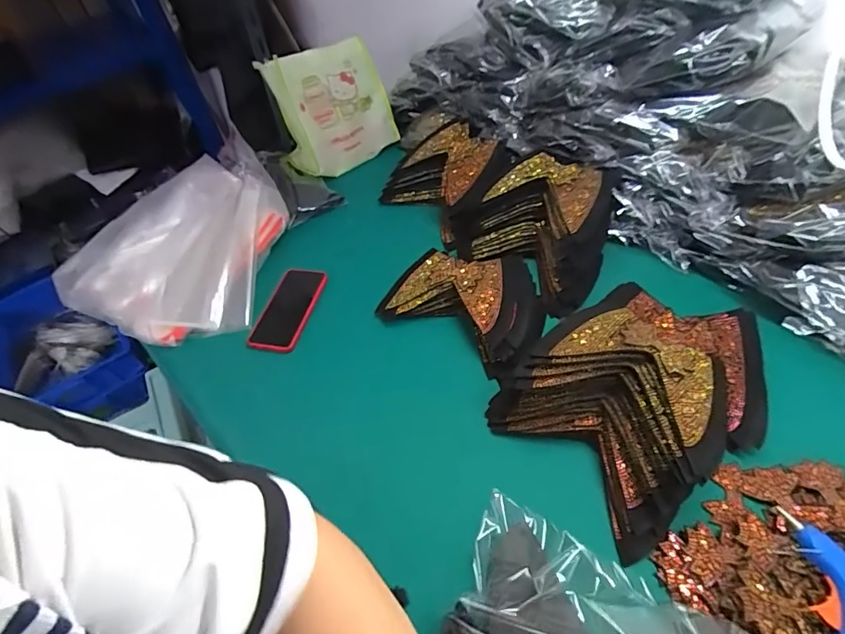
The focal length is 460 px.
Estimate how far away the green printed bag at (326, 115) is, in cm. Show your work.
Opposite edges: (303, 50), (349, 171)
Physical size ~ 27.9 cm
Apparent size = sqrt((349 - 303)**2 + (171 - 50)**2) = 129 px
Distance = focal length * physical size / apparent size = 460 * 27.9 / 129 = 99.5 cm
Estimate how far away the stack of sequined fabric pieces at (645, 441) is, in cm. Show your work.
Opposite edges: (488, 423), (755, 319)
Physical size ~ 34.6 cm
Apparent size = sqrt((755 - 488)**2 + (423 - 319)**2) = 287 px
Distance = focal length * physical size / apparent size = 460 * 34.6 / 287 = 55.5 cm
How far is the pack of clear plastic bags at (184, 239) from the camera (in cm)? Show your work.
Opposite edges: (71, 309), (267, 172)
Physical size ~ 44.4 cm
Apparent size = sqrt((267 - 71)**2 + (309 - 172)**2) = 239 px
Distance = focal length * physical size / apparent size = 460 * 44.4 / 239 = 85.5 cm
